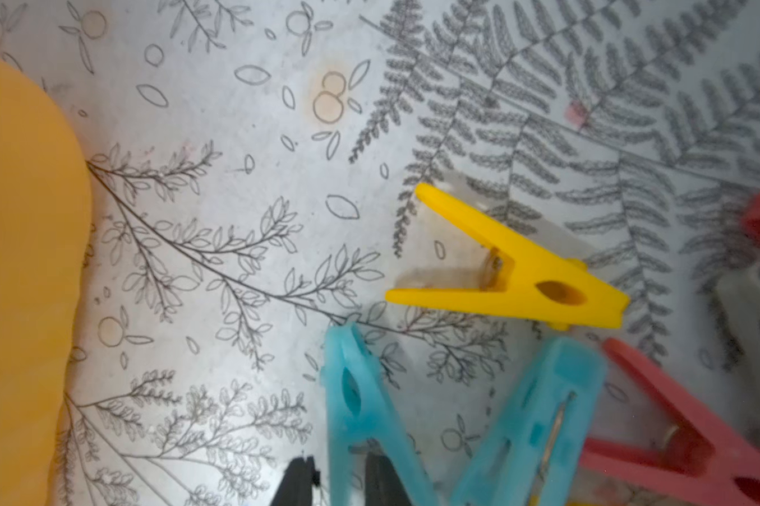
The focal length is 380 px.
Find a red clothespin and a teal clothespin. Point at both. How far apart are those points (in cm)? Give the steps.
Red clothespin: at (708, 467), depth: about 8.6 cm
Teal clothespin: at (532, 443), depth: about 8.6 cm
Difference in the image plane: about 4.1 cm
Depth difference = 8.6 - 8.6 = 0.0 cm
Total distance = sqrt(difference in the image plane^2 + depth difference^2) = sqrt(4.1^2 + 0.0^2) = 4.1 cm
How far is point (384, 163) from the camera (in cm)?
10.6
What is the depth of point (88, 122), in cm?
11.8
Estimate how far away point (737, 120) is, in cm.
9.4
